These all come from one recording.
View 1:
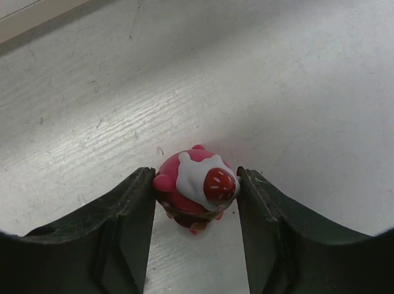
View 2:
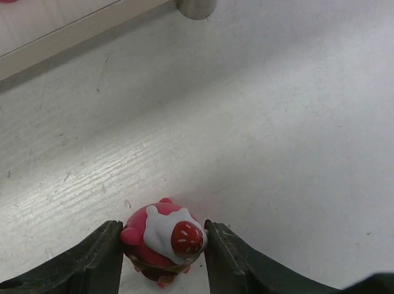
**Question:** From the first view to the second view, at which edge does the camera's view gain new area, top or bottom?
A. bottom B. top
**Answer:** B.

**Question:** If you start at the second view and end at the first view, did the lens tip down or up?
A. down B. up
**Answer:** A.

